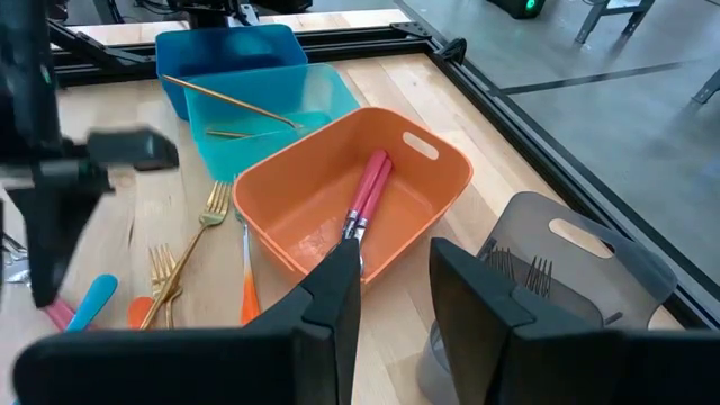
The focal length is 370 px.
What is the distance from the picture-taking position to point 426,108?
1.820 feet

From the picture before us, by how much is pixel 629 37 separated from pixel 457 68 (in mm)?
3360

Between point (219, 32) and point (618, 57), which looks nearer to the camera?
point (219, 32)

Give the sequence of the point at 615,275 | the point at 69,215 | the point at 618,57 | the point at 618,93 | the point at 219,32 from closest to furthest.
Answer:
the point at 69,215, the point at 615,275, the point at 219,32, the point at 618,93, the point at 618,57

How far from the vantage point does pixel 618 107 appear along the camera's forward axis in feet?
7.41

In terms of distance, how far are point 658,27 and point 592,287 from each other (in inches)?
158.00

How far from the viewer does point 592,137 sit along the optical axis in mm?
2015

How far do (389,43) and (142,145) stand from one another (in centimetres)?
54.7

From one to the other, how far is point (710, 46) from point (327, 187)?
13.185 feet

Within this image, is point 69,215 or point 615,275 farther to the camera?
point 615,275

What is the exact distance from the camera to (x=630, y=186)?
5.788 feet

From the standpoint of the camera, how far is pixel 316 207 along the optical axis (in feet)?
1.30

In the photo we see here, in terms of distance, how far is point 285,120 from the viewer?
0.47m

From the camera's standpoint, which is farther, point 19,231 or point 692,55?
point 692,55

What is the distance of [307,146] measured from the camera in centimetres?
35.8

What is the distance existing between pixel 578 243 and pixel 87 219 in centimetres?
39.8

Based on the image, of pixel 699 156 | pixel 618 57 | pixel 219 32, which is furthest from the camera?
pixel 618 57

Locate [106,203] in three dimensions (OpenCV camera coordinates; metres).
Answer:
(-0.263, 0.000, 0.381)

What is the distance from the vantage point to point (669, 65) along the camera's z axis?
2.71m

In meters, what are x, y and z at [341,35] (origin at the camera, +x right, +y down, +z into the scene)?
(-0.028, -0.304, 0.662)

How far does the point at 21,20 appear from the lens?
20.5cm

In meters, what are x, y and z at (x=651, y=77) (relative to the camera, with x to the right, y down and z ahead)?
(2.082, -0.887, 2.554)

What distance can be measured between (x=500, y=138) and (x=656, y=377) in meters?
0.53
